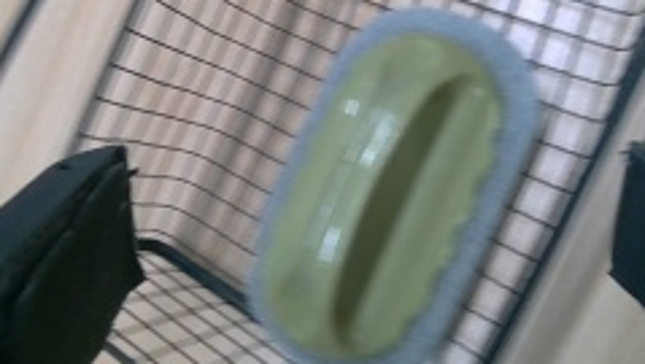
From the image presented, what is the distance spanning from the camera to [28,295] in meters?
0.07

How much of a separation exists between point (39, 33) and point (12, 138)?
60 mm

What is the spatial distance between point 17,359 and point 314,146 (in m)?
0.14

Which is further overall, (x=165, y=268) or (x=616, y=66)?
(x=165, y=268)

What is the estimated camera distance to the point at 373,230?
18.6 centimetres

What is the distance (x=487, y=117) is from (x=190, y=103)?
0.14 meters

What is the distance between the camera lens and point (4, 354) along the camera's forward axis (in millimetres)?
64

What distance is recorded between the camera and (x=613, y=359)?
203mm

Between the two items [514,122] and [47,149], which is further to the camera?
[47,149]

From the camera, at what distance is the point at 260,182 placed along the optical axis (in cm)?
25.5

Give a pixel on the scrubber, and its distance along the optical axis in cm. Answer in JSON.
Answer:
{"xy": [392, 192], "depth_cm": 18.4}

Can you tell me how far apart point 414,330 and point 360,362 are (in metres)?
0.02

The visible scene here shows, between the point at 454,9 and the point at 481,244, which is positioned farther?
the point at 454,9

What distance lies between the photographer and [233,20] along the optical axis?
264 millimetres

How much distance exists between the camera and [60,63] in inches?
12.03

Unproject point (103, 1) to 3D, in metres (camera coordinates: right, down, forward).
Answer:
(-0.114, -0.094, 0.296)

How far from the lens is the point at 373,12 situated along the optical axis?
0.24 meters

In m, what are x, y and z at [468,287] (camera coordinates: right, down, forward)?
(0.053, 0.038, 0.220)
